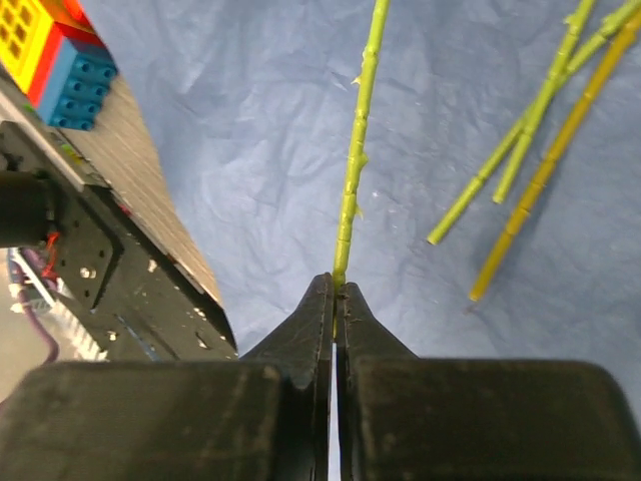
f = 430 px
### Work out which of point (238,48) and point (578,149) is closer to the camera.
Point (578,149) is closer.

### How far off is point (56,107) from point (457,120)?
Estimated: 28.8 cm.

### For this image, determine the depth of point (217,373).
Depth: 3.5 cm.

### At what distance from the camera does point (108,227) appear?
I'd say 34.5 cm.

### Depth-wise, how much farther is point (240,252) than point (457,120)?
The gap is 6.8 cm.

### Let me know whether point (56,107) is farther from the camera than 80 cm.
No

